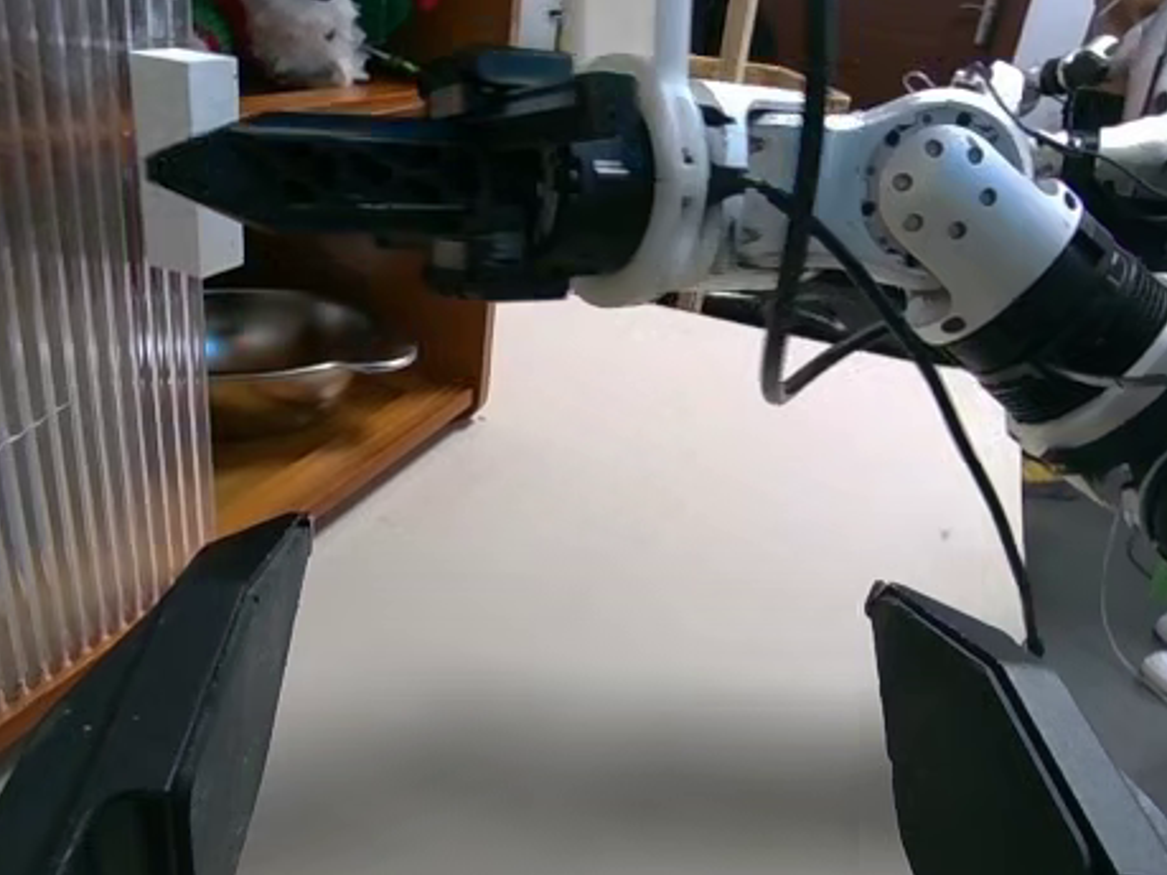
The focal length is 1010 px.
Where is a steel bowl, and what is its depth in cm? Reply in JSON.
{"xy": [288, 352], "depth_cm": 46.0}
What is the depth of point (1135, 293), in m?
0.286
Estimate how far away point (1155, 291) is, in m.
0.290
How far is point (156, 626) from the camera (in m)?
0.079
